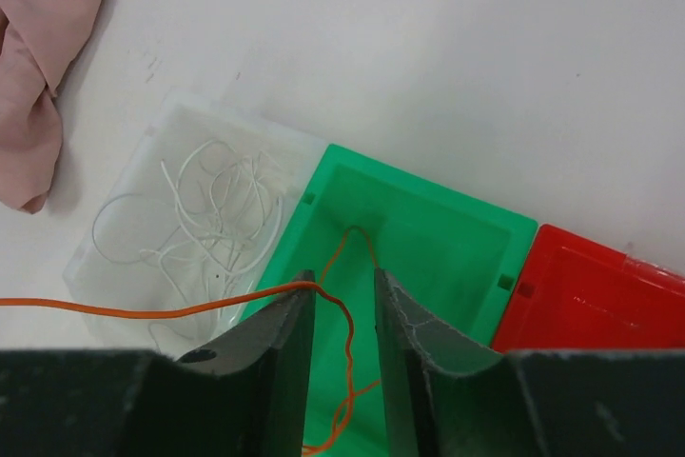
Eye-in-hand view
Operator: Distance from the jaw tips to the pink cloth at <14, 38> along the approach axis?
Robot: 11.6 inches forward.
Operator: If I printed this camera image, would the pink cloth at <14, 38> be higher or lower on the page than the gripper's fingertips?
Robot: The pink cloth at <14, 38> is higher in the camera image.
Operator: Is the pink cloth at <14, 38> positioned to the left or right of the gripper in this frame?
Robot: Confirmed: left.
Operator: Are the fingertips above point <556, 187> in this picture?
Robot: No.
